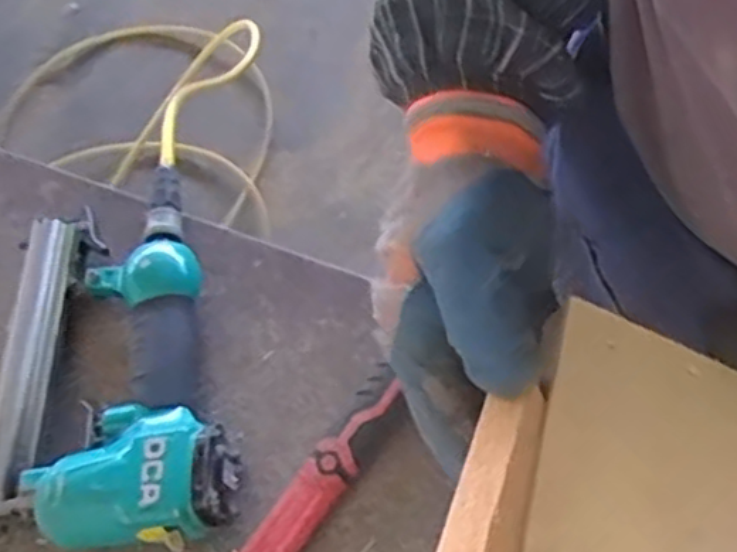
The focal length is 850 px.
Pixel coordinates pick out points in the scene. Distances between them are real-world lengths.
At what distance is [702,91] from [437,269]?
11.9 cm

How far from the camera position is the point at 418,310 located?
346mm

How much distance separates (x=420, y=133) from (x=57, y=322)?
0.35 m

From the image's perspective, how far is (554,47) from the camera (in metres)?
0.36

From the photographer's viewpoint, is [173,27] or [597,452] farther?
[173,27]

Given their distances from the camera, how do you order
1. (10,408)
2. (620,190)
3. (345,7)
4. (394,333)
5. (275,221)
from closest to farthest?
(394,333) < (620,190) < (10,408) < (275,221) < (345,7)

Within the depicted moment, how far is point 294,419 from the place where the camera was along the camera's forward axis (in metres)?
0.57

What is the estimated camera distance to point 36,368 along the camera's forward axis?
590 mm

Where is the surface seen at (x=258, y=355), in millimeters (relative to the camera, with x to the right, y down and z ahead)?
(-73, 54, 596)

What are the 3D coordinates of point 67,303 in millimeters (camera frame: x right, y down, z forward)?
(-204, 18, 616)

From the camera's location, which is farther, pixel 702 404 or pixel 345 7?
pixel 345 7

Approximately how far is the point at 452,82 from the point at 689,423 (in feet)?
0.59

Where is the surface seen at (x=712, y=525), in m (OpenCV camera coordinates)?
(0.139, 0.101, 0.335)

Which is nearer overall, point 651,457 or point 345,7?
point 651,457

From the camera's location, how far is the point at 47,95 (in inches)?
68.78

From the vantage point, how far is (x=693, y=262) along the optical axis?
1.229ft

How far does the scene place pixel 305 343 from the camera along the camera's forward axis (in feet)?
1.96

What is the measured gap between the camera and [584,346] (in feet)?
1.18

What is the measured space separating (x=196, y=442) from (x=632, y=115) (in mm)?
314

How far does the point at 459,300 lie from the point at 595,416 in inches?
3.14

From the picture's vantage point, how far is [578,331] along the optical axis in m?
0.36

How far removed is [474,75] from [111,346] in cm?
36.3

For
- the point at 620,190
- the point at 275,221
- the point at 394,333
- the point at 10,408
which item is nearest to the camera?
the point at 394,333
